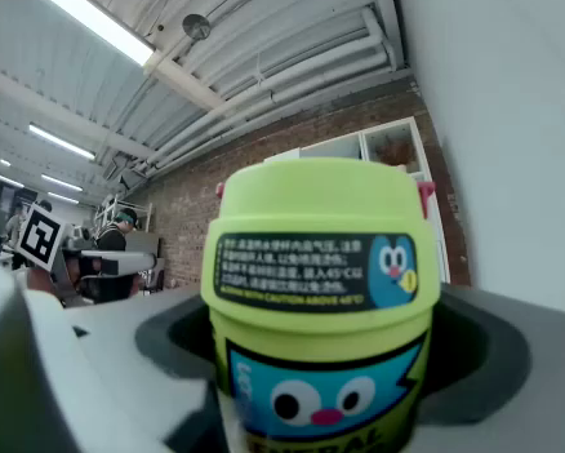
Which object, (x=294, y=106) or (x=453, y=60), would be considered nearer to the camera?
(x=453, y=60)

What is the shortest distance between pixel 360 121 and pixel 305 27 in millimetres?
946

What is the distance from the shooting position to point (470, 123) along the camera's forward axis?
1.524 feet

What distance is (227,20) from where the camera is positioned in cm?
103.6

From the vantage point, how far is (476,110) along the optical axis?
0.39 meters

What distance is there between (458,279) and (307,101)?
1.83 meters

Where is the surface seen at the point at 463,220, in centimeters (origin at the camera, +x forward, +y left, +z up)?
(80.7, -99.2, -1.5)

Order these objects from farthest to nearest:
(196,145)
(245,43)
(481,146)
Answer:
1. (196,145)
2. (245,43)
3. (481,146)

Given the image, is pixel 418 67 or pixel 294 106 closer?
pixel 418 67

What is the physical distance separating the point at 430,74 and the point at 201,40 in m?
1.89

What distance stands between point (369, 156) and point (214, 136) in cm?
186.5

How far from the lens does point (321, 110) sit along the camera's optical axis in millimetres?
1512

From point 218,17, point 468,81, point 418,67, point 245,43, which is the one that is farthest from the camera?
point 245,43

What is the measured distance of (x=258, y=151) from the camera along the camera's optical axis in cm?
188.6

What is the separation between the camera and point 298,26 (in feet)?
3.48

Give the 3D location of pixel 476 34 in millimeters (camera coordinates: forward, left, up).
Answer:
(195, -523, 509)

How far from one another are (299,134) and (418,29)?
48.65 inches

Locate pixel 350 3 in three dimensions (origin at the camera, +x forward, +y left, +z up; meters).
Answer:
(0.793, -0.432, 1.641)

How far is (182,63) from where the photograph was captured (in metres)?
1.48

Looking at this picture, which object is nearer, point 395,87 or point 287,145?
point 395,87

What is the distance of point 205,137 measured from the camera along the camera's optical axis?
2.06 metres

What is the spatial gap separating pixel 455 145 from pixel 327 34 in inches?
54.84

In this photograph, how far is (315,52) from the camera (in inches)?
49.18
